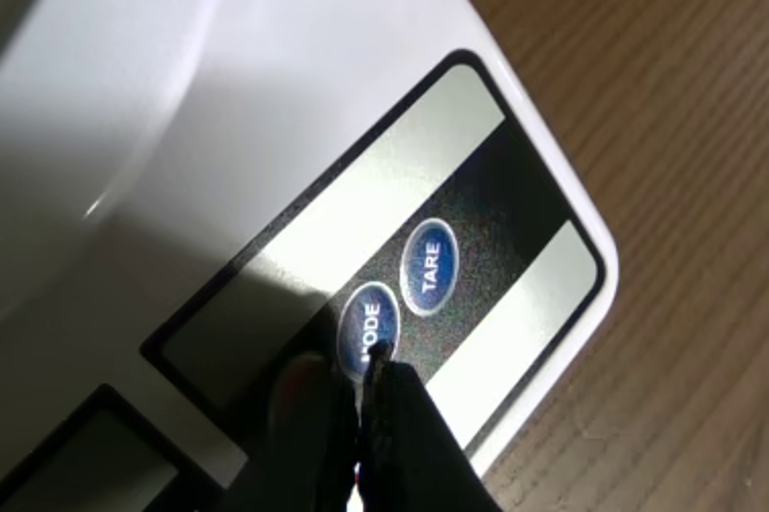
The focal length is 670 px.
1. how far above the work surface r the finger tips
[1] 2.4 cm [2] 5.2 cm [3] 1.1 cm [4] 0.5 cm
1
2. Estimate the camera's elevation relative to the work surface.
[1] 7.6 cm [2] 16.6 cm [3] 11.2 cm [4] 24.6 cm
3
